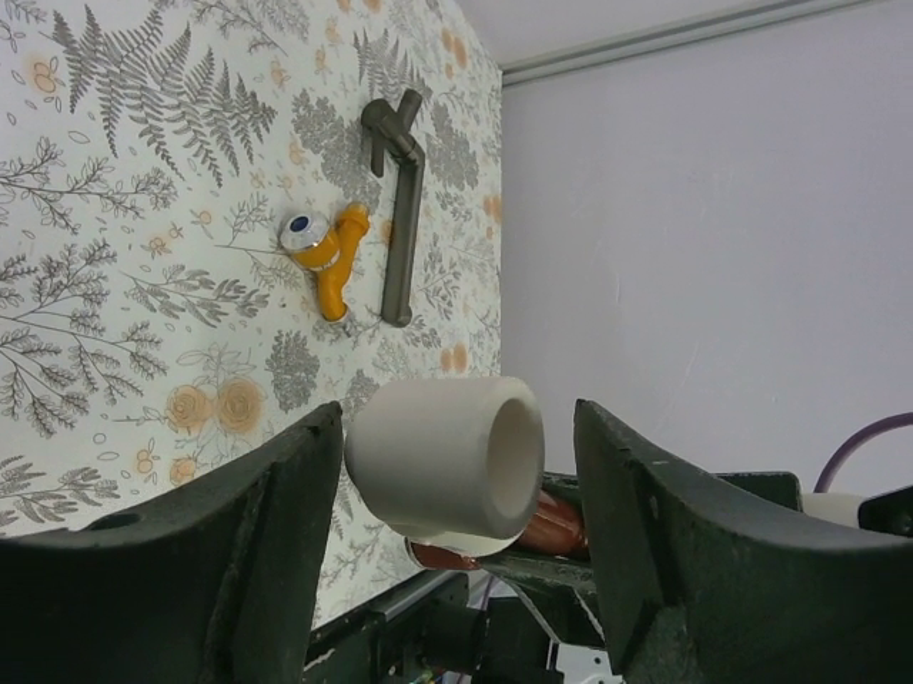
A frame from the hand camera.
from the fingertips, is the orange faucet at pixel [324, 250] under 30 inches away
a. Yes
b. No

a.

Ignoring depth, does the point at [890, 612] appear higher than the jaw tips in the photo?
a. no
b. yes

a.

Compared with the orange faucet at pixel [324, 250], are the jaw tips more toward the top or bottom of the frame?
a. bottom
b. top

a.

